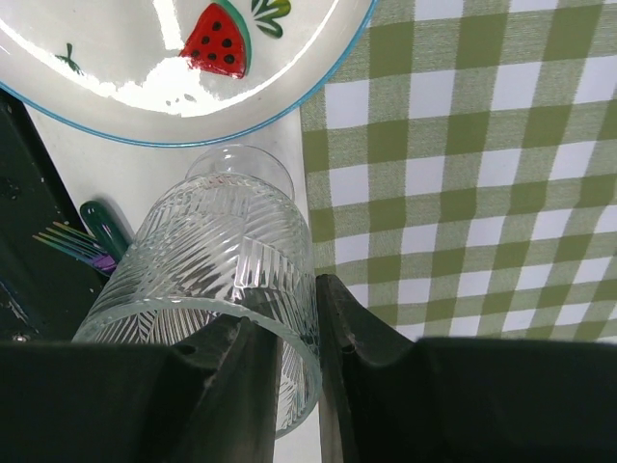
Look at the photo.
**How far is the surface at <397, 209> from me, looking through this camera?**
Approx. 24.7 cm

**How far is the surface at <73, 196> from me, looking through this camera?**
Approx. 22.3 cm

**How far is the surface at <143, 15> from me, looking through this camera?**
Approx. 17.0 cm

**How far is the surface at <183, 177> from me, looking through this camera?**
Approx. 22.2 cm

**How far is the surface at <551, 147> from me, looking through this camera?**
Approx. 23.0 cm

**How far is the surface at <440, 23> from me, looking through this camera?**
Approx. 18.7 cm

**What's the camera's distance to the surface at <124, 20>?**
Approx. 17.0 cm

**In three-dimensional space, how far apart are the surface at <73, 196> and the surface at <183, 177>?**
Approx. 6.7 cm

